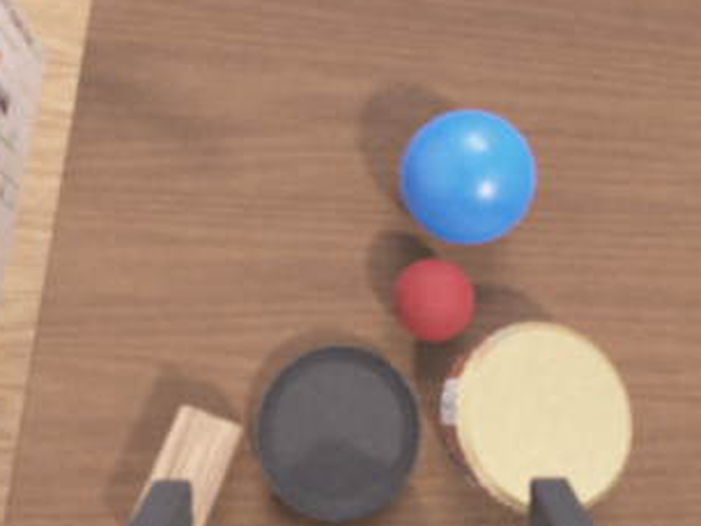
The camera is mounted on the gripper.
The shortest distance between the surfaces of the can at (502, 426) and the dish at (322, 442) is 1.2cm.
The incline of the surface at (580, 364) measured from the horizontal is 0 degrees.
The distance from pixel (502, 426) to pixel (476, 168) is 11.6cm.
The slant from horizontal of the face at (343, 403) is 0 degrees.
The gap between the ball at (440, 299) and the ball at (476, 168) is 1.1cm.
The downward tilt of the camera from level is 75 degrees.
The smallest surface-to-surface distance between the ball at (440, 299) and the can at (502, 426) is 1.1cm.
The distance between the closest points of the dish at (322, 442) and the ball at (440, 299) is 1.7cm.
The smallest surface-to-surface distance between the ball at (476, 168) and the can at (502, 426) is 4.3cm.
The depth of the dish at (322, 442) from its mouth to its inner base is 0.9cm.
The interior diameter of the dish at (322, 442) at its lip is 7.5cm.
